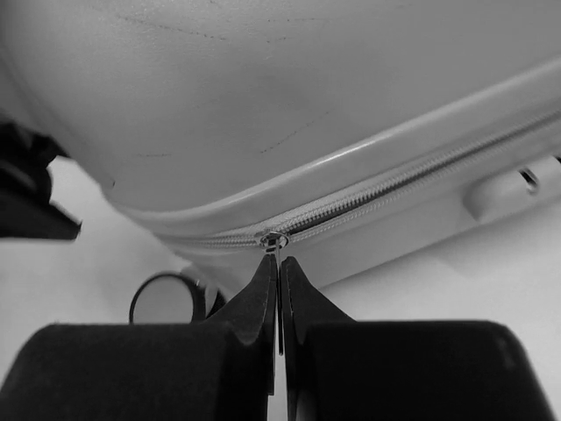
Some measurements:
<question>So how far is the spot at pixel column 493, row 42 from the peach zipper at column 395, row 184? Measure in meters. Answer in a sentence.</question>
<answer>distance from the spot at pixel column 493, row 42 to the peach zipper at column 395, row 184 is roughly 0.062 metres</answer>
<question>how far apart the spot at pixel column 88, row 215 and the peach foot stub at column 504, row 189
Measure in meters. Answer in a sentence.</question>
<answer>The direct distance between the spot at pixel column 88, row 215 and the peach foot stub at column 504, row 189 works out to 0.431 metres.</answer>
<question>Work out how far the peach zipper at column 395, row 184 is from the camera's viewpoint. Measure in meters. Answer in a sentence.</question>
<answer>The depth of the peach zipper at column 395, row 184 is 0.152 metres.</answer>
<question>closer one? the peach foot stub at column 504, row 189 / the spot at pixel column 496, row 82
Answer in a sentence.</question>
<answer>In the depth comparison of the peach foot stub at column 504, row 189 and the spot at pixel column 496, row 82, the closer one is the spot at pixel column 496, row 82.</answer>
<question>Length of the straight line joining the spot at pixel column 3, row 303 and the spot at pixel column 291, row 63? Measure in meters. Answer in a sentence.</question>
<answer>The actual distance between the spot at pixel column 3, row 303 and the spot at pixel column 291, row 63 is close to 0.435 metres.</answer>
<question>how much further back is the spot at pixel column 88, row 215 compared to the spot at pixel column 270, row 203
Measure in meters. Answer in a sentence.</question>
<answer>From the viewpoint, the spot at pixel column 88, row 215 is farther than the spot at pixel column 270, row 203 by approximately 0.275 metres.</answer>
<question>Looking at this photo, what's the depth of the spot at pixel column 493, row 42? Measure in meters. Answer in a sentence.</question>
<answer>Measured from the camera, the spot at pixel column 493, row 42 is 0.119 metres away.</answer>
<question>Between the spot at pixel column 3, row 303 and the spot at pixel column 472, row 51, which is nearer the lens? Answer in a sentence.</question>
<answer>From the camera's viewpoint, the closer of the spot at pixel column 472, row 51 and the spot at pixel column 3, row 303 is the spot at pixel column 472, row 51.</answer>
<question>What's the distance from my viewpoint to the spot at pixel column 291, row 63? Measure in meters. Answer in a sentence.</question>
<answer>Seen from the camera, the spot at pixel column 291, row 63 lies at a depth of 0.115 metres.</answer>
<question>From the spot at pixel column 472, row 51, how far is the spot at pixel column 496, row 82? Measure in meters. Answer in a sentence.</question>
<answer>The actual distance between the spot at pixel column 472, row 51 and the spot at pixel column 496, row 82 is close to 0.018 metres.</answer>
